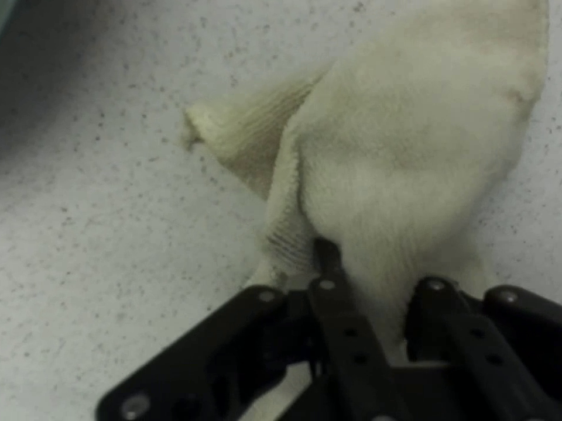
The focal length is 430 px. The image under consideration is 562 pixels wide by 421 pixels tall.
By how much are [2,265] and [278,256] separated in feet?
0.371

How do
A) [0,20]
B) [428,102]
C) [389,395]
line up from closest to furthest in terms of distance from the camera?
[389,395] < [0,20] < [428,102]

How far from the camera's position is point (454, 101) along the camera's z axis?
0.139 metres

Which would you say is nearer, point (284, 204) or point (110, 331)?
point (284, 204)

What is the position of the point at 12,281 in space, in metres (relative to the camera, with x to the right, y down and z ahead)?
(-0.111, 0.029, 0.175)

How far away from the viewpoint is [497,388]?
0.259 feet

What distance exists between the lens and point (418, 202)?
140 mm

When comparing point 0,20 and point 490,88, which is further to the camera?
point 490,88

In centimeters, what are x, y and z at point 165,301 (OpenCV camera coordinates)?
(-5.0, 4.0, 18.8)

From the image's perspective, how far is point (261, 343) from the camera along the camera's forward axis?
0.116m

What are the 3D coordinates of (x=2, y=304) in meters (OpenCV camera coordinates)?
(-0.117, 0.039, 0.179)

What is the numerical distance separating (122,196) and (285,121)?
0.071m

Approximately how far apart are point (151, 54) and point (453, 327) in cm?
12.5

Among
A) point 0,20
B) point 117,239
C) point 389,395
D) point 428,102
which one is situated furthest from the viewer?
point 117,239

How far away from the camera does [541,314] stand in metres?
0.112

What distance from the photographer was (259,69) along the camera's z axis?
0.151 metres

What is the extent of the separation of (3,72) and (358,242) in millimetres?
132

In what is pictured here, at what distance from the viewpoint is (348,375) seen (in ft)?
0.274

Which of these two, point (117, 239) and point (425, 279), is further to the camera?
point (117, 239)

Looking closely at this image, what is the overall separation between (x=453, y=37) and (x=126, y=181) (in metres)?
0.127

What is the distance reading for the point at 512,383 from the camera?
0.081 m

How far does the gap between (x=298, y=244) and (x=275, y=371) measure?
4.7 cm

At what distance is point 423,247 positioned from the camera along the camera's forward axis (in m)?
0.142
